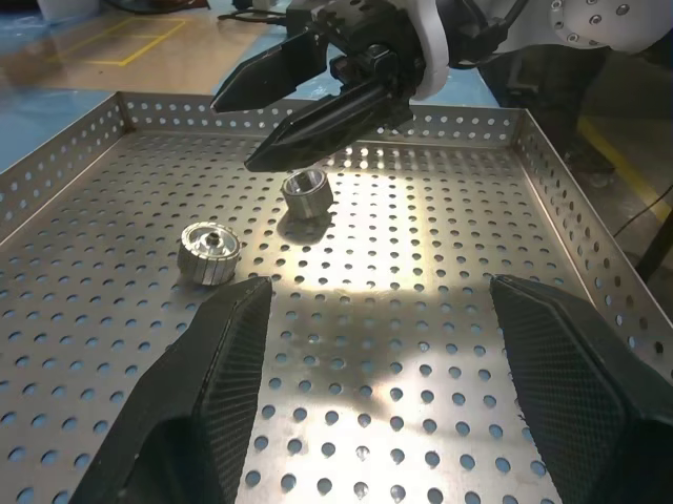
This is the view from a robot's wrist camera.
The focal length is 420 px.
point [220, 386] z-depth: 0.07 meters.
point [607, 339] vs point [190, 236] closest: Point [607, 339].
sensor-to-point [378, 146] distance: 0.40 meters.
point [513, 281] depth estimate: 0.09 meters.
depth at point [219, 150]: 0.39 meters.
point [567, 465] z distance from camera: 0.07 meters.
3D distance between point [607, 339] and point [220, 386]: 0.07 meters.
